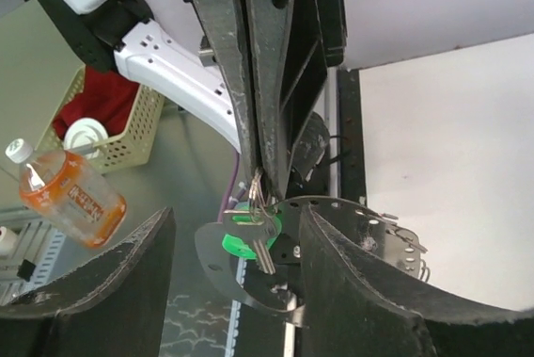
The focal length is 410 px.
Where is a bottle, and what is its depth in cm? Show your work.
Position in the image: (66, 192)
Edge pixels: (7, 147), (117, 227)
Apparent size = √((117 - 7)² + (227 - 147)²) = 136 px
Actual size ≈ 19.5 cm
Distance from the camera = focal length × actual size / apparent size = 410 × 19.5 / 136 = 58.8 cm
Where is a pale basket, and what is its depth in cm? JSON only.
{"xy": [124, 148], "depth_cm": 69.7}
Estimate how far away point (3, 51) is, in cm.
116.8
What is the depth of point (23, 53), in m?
1.166
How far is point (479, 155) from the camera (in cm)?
49.7
